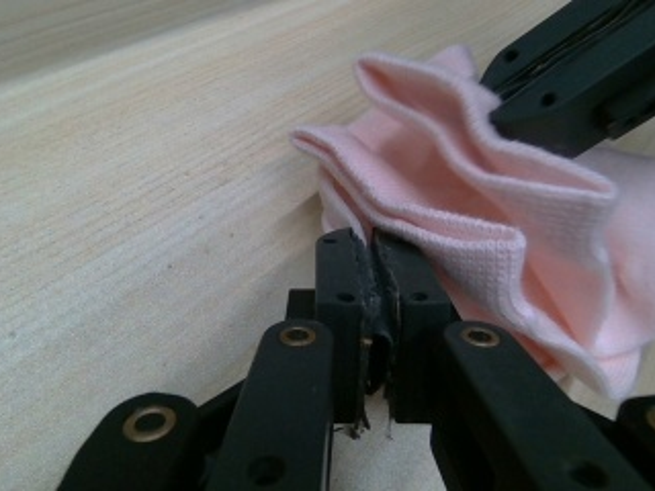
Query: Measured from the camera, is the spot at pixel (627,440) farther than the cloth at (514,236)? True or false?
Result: False
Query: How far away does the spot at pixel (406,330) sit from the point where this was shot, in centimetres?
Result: 6.8 centimeters
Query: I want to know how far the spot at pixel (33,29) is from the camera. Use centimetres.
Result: 13.4 centimeters
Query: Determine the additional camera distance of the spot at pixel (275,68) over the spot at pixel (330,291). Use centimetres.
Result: 8.5 centimeters
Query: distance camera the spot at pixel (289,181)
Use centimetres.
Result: 13.0 centimeters
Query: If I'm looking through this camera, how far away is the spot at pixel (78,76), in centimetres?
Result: 12.9 centimeters
